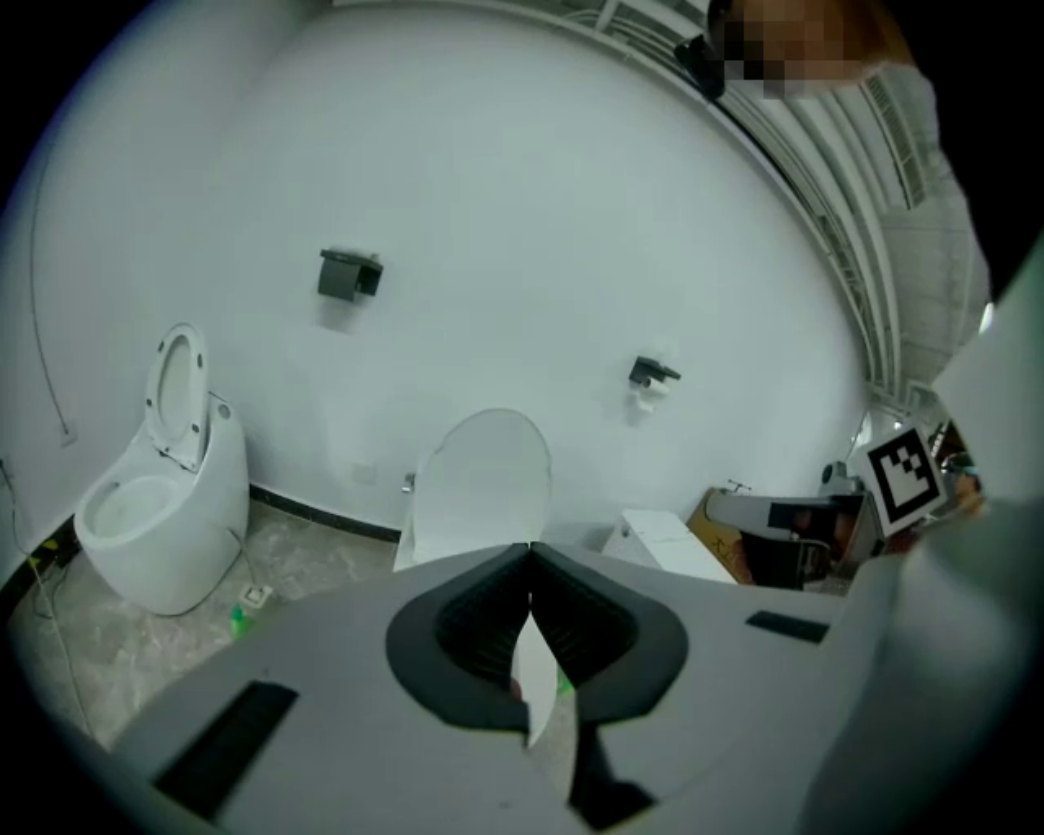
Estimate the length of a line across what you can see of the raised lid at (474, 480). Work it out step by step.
True size ≈ 34.0 cm
Opposite edges: (415, 492), (549, 467)
Apparent size = √((549 − 415)² + (492 − 467)²) = 136 px
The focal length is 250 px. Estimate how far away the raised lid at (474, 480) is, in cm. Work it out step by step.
Distance = focal length × true size ÷ apparent size = 250 × 34.0 ÷ 136 = 62.5 cm
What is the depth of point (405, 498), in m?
0.92
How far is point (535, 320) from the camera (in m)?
0.78
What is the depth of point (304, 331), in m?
0.65
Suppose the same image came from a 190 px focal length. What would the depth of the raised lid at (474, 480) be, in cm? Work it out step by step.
Distance = focal length × true size ÷ apparent size = 190 × 34.0 ÷ 136 = 47.5 cm
